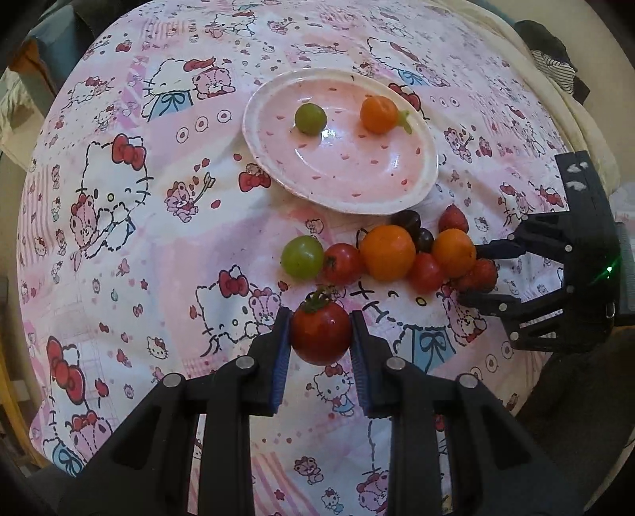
How much distance separates the camera from the spot at x=482, y=218? Report lengths in centimetres. 22.6 cm.
Which one is less deep in the scene, the spot at x=472, y=79 or the spot at x=182, y=337? The spot at x=182, y=337 is nearer the lens.
Give an estimate of the distance between the spot at x=212, y=263 and the spot at x=201, y=257. Report lengths in centimetres. Somewhere around 0.9 cm.
which of the spot at x=508, y=229 and the spot at x=212, y=263 does the camera see from farther away That would be the spot at x=508, y=229.
